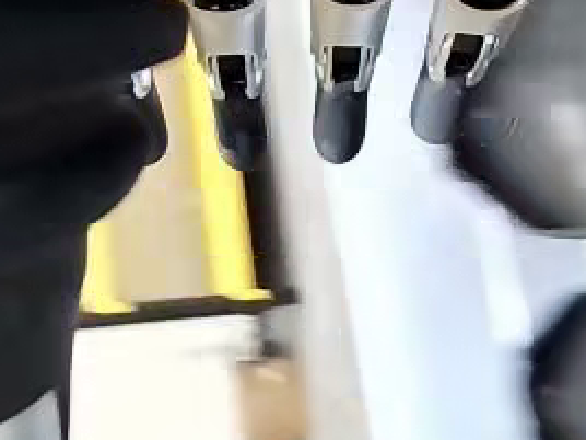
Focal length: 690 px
Q1. Measure the straight-line distance from point [329, 9] to point [3, 7]. Use cm. Just the number.
A1. 9.6

Q2. Please tell me the depth of point [57, 379] as seen from the camera. Use cm. Just the number.
A2. 7.3

Q3. What depth would a depth sensor at the camera report for point [3, 7] (cm)? Just the number.
A3. 5.3

Q4. between point [224, 88] and point [71, 62] which is further from camera
A4. point [224, 88]

Q5. Point [329, 9] is less than 23 centimeters from camera, true? Return a boolean.
A5. true

